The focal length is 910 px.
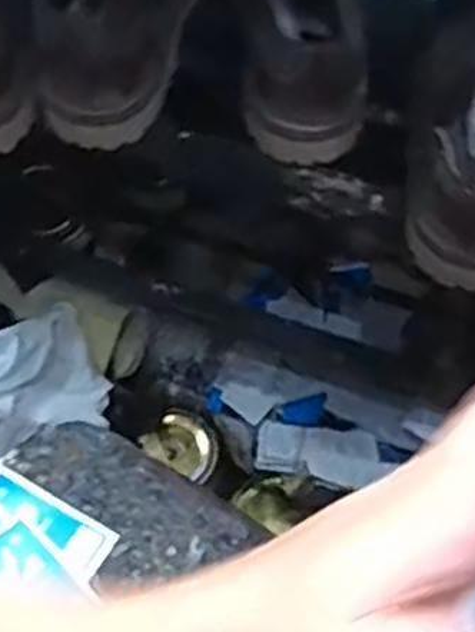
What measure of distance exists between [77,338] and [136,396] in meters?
0.089

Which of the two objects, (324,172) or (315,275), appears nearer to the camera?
(324,172)

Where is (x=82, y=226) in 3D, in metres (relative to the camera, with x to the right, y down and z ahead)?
(-0.166, -0.095, 0.999)

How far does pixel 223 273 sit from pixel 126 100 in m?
0.390

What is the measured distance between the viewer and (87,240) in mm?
1017

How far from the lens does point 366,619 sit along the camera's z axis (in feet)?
0.617

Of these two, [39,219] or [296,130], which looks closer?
[296,130]

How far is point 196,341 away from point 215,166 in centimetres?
18.8

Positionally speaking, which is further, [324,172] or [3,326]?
[3,326]

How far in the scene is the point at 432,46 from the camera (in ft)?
2.238

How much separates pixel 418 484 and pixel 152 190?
818mm

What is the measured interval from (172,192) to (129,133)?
0.313 m

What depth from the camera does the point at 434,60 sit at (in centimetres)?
67.5

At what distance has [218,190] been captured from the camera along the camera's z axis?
3.295ft

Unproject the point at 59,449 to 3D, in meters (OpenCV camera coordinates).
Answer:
(-0.114, 0.086, 0.581)

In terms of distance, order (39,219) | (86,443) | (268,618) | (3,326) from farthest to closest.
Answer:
1. (39,219)
2. (3,326)
3. (86,443)
4. (268,618)

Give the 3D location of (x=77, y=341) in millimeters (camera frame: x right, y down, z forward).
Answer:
(-167, 27, 963)

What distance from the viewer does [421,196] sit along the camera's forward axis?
0.635 meters

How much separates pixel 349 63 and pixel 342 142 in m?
0.078

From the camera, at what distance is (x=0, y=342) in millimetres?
903

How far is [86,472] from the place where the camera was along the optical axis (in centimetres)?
57.8

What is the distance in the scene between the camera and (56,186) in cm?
102.5

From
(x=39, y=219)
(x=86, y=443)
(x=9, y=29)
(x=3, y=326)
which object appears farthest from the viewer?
(x=39, y=219)
